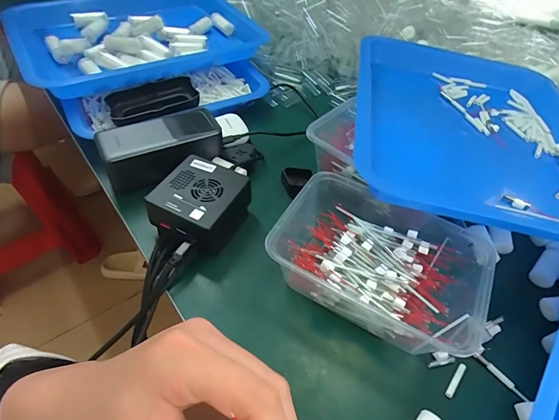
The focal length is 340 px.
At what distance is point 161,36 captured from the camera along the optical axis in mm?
530

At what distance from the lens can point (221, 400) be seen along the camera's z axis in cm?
13.2

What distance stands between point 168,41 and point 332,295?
45.8 cm

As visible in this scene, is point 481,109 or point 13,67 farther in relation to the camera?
point 13,67

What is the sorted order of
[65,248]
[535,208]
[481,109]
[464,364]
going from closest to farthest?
[464,364]
[535,208]
[481,109]
[65,248]

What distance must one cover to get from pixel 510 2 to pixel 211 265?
0.853m

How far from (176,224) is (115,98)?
8.62 inches

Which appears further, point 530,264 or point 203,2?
point 203,2

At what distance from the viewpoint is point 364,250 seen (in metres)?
0.320

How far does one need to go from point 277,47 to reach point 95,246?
35.69 inches

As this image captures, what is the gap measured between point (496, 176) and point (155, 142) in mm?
360

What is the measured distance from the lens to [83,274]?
1.134 m

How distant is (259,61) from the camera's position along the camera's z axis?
592mm

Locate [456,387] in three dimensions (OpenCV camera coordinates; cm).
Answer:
(14.1, 14.1, 27.4)

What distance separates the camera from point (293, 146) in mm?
460

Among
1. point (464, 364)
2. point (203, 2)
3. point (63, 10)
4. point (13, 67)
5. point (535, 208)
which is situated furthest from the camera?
point (13, 67)

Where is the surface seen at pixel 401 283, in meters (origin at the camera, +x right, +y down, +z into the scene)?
(0.104, 0.062, 0.294)

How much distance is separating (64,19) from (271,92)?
34.2 centimetres

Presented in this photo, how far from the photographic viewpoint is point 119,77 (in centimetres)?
43.2

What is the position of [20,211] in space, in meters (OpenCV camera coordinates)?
(-0.841, 0.006, 1.116)

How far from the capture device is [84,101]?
0.467 metres

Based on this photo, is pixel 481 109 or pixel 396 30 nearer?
pixel 481 109

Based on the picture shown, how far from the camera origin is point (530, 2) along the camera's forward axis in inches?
28.74
